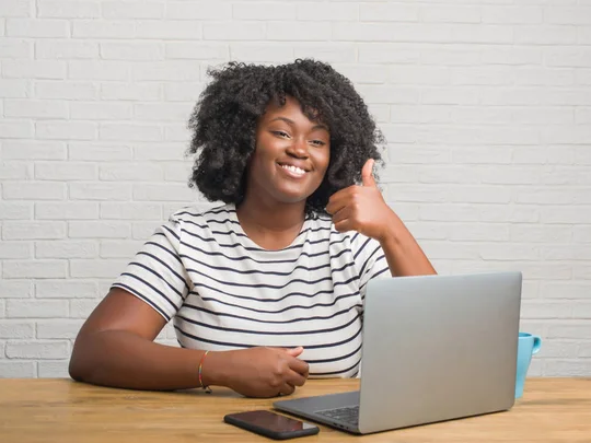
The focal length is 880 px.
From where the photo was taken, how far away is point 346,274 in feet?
6.25

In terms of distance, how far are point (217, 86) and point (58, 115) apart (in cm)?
117

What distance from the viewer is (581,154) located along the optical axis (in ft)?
10.7

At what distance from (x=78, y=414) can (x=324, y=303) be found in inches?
26.5

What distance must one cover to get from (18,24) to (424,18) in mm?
1454

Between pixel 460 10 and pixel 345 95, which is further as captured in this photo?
pixel 460 10

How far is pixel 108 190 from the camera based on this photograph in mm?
3109

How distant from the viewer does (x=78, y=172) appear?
3.10 m

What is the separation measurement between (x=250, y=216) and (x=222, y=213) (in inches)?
2.5

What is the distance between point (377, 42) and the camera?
3195 mm

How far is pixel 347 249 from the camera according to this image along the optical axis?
1927 millimetres

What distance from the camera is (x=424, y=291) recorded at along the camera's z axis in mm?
1230

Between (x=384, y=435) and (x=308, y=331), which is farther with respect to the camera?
(x=308, y=331)

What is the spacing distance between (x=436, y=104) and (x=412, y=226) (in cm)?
46

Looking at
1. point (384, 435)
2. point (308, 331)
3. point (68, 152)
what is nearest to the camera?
point (384, 435)

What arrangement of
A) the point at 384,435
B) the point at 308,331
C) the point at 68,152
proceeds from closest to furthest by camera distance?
the point at 384,435 → the point at 308,331 → the point at 68,152

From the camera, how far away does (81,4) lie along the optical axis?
3.09 m

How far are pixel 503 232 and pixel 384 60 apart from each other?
2.52 ft

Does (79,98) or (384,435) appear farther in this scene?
(79,98)

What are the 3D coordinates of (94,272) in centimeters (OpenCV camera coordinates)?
(-72, 18, 311)

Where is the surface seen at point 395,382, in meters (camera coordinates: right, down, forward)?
(0.14, 0.22, 1.21)

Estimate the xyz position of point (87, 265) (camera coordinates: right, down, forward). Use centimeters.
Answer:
(-74, 16, 311)

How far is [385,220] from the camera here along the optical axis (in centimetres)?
173
